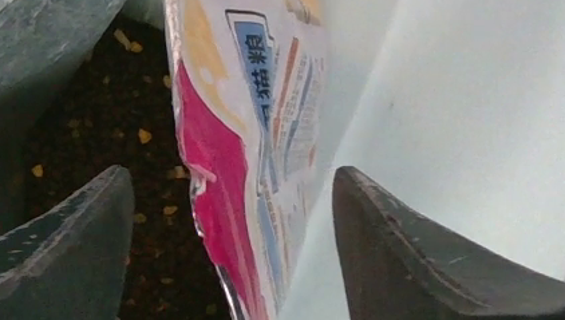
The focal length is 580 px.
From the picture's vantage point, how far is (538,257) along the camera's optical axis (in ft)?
1.68

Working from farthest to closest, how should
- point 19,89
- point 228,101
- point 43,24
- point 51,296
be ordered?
1. point 19,89
2. point 43,24
3. point 228,101
4. point 51,296

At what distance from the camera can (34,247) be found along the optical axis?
0.297 feet

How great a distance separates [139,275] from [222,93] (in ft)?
0.74

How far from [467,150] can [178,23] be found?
395 mm

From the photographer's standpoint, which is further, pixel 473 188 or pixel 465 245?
pixel 473 188

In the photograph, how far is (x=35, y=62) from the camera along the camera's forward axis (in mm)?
216

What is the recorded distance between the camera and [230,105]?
170 millimetres

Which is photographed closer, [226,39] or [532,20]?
[226,39]

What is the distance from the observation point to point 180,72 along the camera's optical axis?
144mm

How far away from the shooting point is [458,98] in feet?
1.61

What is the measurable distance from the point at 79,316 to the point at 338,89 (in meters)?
0.40

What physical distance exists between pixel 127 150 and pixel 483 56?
1.014 feet

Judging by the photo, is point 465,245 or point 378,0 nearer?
point 465,245

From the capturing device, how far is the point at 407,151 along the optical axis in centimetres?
49.0

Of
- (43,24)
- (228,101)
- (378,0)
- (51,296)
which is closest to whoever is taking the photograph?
(51,296)

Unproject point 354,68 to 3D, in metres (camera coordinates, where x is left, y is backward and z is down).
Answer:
(-0.058, -0.478, -0.076)

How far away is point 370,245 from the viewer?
109 mm

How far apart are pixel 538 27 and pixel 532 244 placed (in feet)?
0.60

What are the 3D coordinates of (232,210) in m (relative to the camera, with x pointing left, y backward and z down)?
(0.014, -0.161, 0.014)

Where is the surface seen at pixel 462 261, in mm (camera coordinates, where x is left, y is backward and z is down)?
(-26, -88, 14)

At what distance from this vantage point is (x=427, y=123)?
0.49m

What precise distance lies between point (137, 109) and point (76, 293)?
260mm
